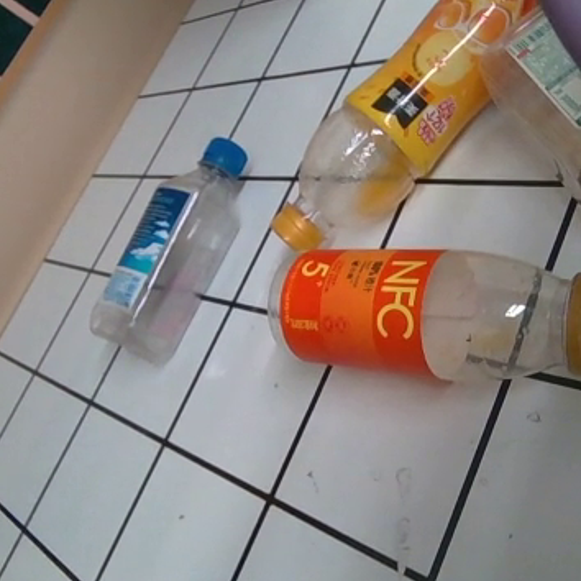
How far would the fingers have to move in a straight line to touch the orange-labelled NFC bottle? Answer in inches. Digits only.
7.3
